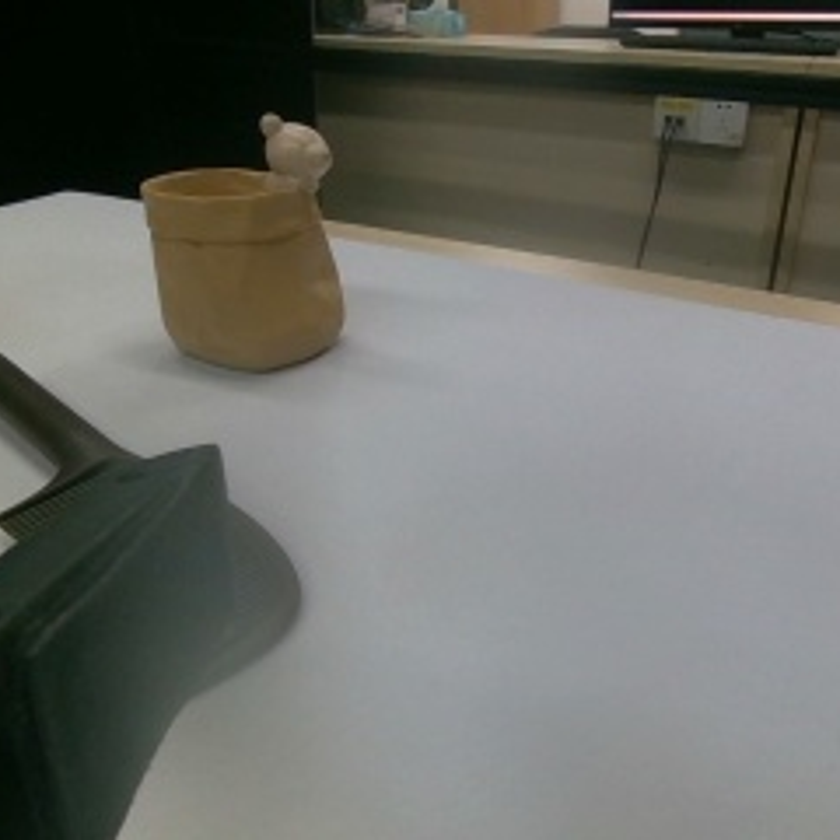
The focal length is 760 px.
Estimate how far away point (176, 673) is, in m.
0.076
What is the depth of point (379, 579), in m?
0.225
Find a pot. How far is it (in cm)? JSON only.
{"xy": [246, 267], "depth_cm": 32.3}
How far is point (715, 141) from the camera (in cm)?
140.5
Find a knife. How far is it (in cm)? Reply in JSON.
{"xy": [68, 449], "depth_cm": 26.1}
